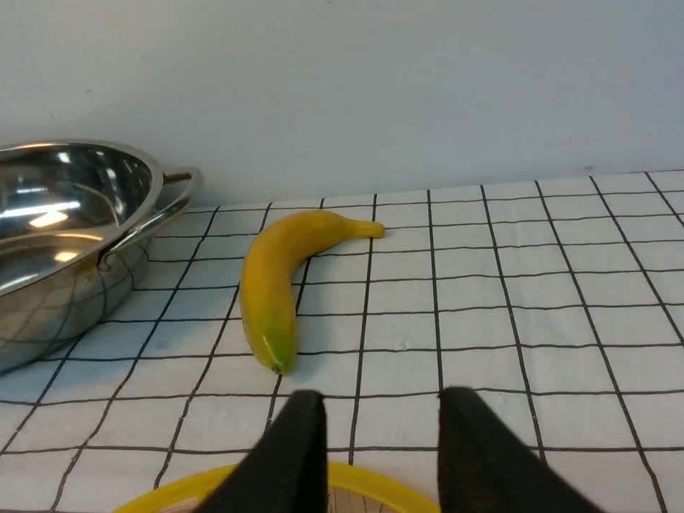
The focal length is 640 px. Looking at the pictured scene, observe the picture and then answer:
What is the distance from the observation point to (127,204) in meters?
0.522

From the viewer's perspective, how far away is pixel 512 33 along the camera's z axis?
51.0cm

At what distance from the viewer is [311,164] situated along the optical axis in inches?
22.84

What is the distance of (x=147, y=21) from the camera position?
0.521 metres

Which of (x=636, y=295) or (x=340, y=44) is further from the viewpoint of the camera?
(x=340, y=44)

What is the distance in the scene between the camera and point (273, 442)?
0.095 metres

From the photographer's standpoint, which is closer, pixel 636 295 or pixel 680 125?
pixel 636 295

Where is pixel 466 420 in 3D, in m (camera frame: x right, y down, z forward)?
(0.019, 0.025, 0.099)

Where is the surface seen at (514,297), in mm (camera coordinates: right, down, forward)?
(113, 27, 421)

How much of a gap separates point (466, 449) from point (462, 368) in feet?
0.919

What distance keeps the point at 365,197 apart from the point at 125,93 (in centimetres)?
22.1

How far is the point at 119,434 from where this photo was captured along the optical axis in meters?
0.351

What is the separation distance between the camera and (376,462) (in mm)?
313

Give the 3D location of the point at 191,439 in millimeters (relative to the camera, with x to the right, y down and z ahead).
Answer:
(-79, 97, 342)

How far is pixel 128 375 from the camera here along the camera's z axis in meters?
0.396

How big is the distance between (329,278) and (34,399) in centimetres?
20.2

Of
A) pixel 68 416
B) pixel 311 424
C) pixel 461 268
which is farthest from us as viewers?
pixel 461 268

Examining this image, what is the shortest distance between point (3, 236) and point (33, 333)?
0.657 feet

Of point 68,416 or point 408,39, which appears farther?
point 408,39

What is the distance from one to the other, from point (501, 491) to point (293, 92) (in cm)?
49.8

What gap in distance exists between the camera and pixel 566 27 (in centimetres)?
50.6

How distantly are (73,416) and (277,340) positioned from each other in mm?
121

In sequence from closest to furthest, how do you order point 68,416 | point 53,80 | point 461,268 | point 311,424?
point 311,424 < point 68,416 < point 461,268 < point 53,80
